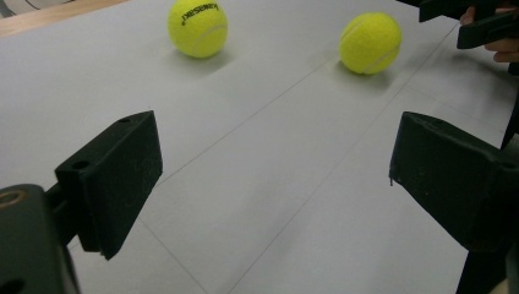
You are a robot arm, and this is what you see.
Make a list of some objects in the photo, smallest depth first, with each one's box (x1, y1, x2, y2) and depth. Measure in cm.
yellow tennis ball: [168, 0, 228, 58], 27.2 cm
yellow tennis ball: [339, 12, 403, 75], 27.7 cm

